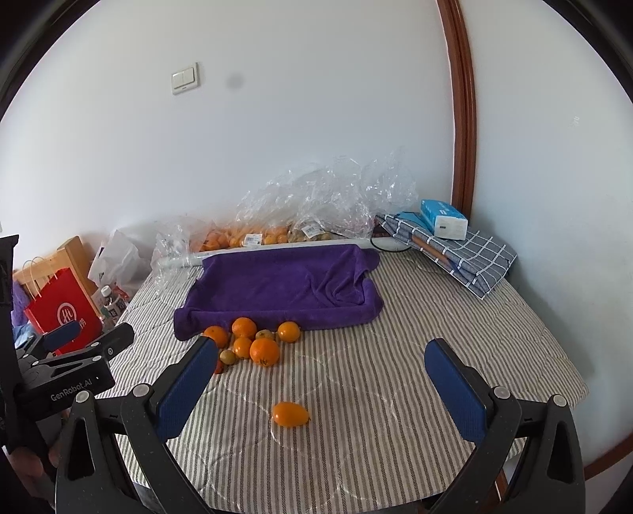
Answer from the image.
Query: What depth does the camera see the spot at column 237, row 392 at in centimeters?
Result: 29.2 cm.
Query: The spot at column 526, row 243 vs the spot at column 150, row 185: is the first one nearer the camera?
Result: Yes.
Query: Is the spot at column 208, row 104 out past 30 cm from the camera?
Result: Yes.
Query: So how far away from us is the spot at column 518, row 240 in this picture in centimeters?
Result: 46.8 cm.
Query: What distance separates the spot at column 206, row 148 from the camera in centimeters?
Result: 57.4 cm.
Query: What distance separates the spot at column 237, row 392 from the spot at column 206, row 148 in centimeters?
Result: 62.2 cm.
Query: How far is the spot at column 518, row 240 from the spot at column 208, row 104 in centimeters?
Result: 90.1 cm.
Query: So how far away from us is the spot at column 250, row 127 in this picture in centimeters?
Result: 56.0 cm.
